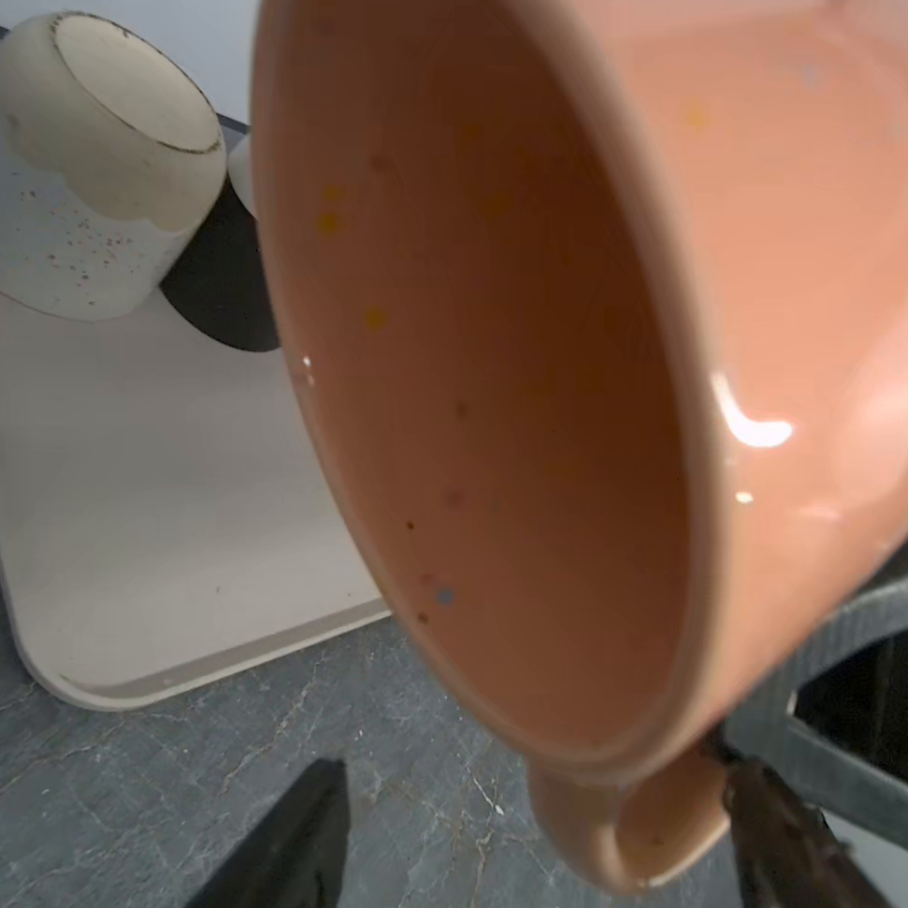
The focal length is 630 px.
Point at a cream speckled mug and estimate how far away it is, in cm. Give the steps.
Position in the image: (75, 177)
Opposite edges: (12, 298), (149, 43)
Span in pixels = √((149 - 12)² + (298 - 43)²) = 289 px
True span ≈ 12.1 cm
Distance = focal length × true span / span in pixels = 630 × 12.1 / 289 = 26.4 cm
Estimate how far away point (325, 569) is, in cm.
33.0
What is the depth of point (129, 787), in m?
0.22
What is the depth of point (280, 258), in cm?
8.8
